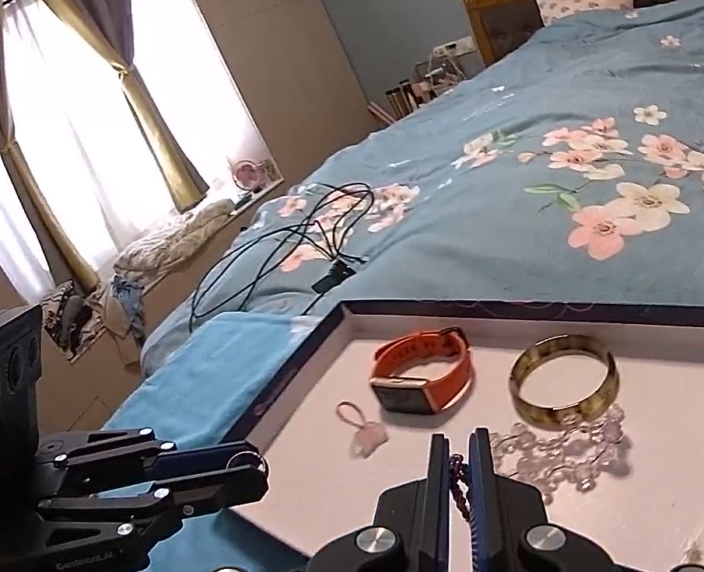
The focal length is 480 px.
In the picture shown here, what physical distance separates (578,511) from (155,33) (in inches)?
114.43

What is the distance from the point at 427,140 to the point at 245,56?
1692mm

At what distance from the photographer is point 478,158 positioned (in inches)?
29.78

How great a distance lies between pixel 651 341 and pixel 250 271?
821 mm

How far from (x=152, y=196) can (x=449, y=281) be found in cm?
237.9

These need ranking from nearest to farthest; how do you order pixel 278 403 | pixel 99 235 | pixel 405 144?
pixel 278 403 → pixel 405 144 → pixel 99 235

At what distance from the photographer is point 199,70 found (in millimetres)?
2431

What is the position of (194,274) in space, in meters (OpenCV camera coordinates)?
(-0.769, -0.065, 2.244)

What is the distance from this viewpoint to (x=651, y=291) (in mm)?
361

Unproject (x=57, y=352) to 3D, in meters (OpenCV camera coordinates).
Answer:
(-1.316, 0.247, 1.805)

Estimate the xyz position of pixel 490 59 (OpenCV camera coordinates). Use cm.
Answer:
(63.3, -115.0, 213.0)

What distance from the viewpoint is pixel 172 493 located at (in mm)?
185

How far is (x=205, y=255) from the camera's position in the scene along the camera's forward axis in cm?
228.6

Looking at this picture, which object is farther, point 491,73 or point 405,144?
point 491,73

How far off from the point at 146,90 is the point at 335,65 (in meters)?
1.146

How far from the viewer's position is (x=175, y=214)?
2.513 m

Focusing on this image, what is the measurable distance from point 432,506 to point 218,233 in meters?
2.379

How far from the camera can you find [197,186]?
8.319 ft

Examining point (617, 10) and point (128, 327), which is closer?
point (617, 10)

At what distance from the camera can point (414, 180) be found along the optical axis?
1.001m

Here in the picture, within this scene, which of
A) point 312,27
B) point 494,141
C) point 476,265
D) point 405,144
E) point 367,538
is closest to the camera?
point 367,538

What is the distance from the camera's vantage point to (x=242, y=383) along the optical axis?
0.424 m
